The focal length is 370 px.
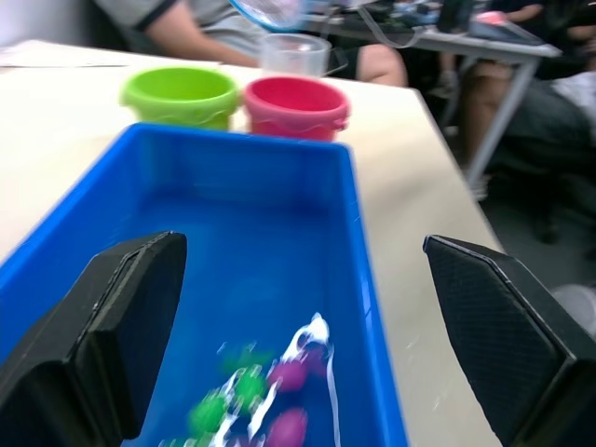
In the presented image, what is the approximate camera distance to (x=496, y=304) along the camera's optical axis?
2.69 inches

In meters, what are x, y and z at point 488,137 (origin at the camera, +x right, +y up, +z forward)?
(0.601, 0.259, 1.116)

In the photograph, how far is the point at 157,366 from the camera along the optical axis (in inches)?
2.96

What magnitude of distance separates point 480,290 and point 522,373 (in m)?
0.017

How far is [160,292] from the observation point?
76mm

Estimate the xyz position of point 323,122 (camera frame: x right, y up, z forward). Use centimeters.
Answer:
(3.1, 10.2, 37.8)

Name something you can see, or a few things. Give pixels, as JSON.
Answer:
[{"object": "green bucket", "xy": [182, 97]}, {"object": "clear cup", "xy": [293, 54]}]

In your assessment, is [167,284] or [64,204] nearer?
[167,284]

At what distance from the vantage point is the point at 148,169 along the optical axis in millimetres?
335

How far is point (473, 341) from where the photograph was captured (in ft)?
0.245

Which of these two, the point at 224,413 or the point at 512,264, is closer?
the point at 512,264

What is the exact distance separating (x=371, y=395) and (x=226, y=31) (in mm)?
946

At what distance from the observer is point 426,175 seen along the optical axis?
46.3cm

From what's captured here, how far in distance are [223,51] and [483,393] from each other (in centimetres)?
93.3

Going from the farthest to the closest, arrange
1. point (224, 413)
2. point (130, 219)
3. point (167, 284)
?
1. point (130, 219)
2. point (224, 413)
3. point (167, 284)

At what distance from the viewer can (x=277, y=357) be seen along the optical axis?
227mm

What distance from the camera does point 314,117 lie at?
0.371m

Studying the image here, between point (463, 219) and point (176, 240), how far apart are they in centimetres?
38.3
